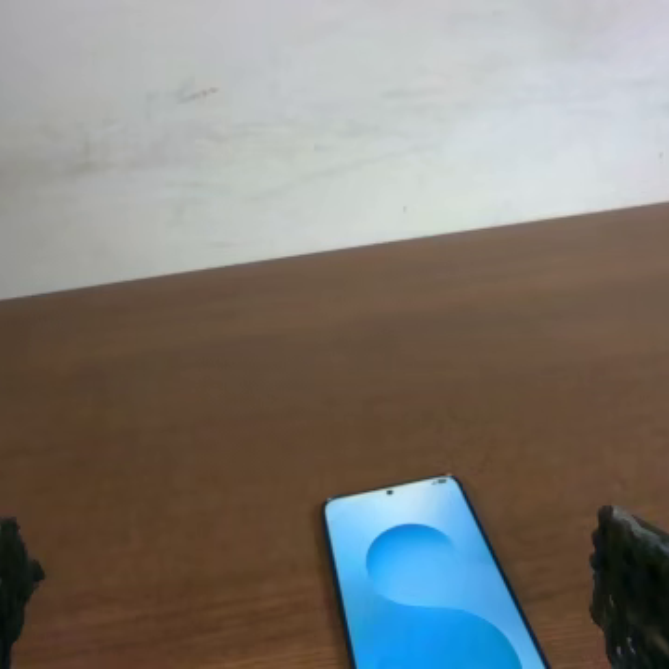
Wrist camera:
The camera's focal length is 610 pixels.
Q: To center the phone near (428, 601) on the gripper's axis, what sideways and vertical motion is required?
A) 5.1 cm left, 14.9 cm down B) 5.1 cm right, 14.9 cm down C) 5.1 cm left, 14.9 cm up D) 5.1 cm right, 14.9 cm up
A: B) 5.1 cm right, 14.9 cm down
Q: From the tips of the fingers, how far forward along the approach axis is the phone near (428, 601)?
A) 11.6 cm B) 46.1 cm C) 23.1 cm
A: A) 11.6 cm
